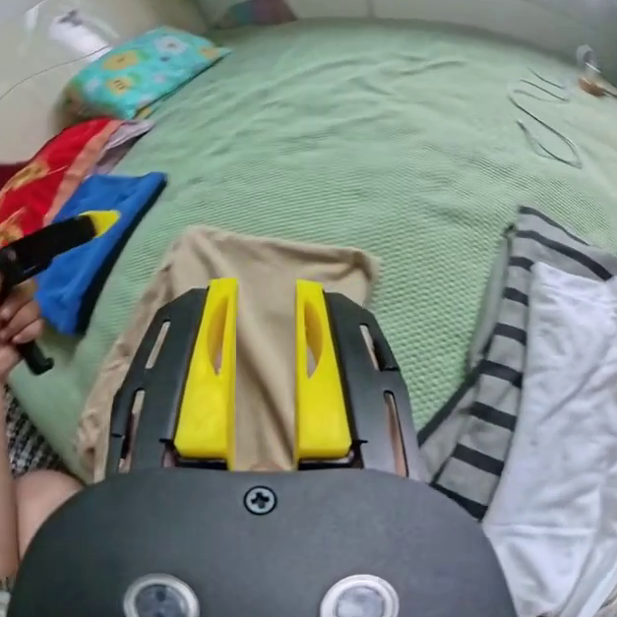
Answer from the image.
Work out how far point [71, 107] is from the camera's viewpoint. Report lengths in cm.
I'd say 48.0 cm.
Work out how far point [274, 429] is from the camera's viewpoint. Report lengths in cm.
I'd say 22.5 cm.
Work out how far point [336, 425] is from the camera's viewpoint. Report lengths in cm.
I'd say 6.7 cm.
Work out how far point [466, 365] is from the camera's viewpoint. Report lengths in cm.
I'd say 21.7 cm.
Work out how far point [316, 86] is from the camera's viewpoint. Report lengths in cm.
I'd say 43.9 cm.
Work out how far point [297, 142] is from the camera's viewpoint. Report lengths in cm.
I'd say 36.2 cm.
